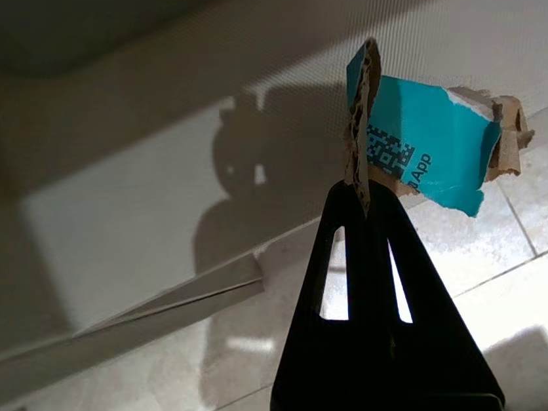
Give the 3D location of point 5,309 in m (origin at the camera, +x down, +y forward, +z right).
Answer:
(0.043, 0.189, -0.111)

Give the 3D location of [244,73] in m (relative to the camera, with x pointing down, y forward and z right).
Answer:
(-0.064, 0.211, -0.013)

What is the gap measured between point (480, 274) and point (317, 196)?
486mm

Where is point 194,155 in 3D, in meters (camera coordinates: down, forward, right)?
(-0.024, 0.209, -0.037)

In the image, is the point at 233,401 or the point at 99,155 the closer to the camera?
the point at 99,155

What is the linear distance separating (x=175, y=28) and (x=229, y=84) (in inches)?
1.51

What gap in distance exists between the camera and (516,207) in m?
0.59

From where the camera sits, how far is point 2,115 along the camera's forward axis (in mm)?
219

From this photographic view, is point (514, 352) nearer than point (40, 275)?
No

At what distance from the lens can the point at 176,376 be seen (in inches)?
24.49

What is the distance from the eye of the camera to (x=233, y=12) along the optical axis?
215 millimetres

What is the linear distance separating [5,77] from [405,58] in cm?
19.2

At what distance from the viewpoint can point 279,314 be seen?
2.020 ft

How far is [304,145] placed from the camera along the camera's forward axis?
202mm

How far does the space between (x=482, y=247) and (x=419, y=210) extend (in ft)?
0.34

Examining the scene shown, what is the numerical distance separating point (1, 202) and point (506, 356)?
60.7cm

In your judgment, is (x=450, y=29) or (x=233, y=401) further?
(x=233, y=401)

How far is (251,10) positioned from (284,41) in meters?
0.02

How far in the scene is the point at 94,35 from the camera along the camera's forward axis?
19.4 centimetres

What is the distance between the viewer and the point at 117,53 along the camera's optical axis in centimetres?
21.4

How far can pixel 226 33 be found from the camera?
0.21 metres
